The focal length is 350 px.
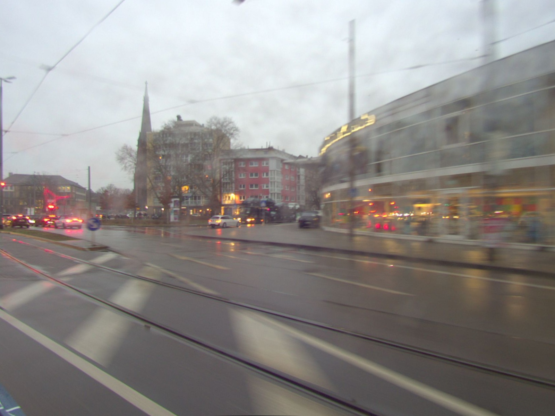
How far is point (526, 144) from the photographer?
13128 millimetres

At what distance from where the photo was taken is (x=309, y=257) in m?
12.5

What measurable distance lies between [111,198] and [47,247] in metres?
46.5

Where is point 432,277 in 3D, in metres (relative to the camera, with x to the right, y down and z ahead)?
(7.01, 3.08, 16.15)

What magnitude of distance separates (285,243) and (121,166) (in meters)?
66.1

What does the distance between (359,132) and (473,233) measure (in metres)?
9.09

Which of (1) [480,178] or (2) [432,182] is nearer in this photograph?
(1) [480,178]

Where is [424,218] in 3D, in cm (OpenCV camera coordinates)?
(925, 67, 2231)

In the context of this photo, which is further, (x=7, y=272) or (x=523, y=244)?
(x=523, y=244)

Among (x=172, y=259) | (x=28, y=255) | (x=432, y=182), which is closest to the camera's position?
(x=172, y=259)

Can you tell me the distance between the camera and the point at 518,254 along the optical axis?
37.0ft

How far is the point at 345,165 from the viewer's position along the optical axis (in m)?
23.5

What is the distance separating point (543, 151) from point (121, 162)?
240 feet

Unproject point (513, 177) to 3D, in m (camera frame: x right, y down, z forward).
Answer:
(9.53, -1.19, 14.51)

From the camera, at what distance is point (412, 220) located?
62.6 feet

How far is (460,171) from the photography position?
50.1ft

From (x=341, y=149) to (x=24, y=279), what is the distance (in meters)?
19.9

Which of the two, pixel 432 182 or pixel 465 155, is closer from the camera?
pixel 465 155

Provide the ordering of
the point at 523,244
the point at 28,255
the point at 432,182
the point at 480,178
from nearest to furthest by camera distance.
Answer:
the point at 28,255
the point at 523,244
the point at 480,178
the point at 432,182

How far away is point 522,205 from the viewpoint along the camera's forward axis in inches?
1158

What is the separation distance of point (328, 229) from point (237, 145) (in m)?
37.8

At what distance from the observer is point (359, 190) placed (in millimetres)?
20233

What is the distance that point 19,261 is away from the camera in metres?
10.5
